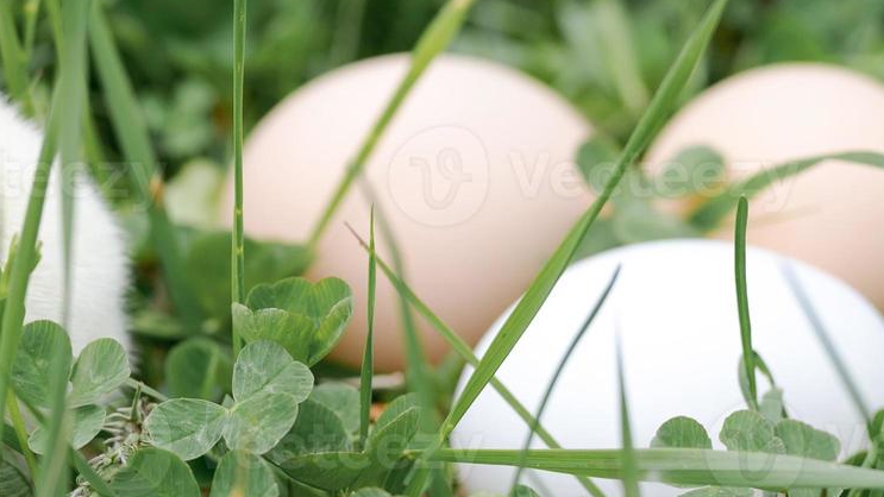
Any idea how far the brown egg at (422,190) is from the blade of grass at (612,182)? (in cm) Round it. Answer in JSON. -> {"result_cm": 6}
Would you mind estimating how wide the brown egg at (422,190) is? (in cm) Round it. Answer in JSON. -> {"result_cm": 4}
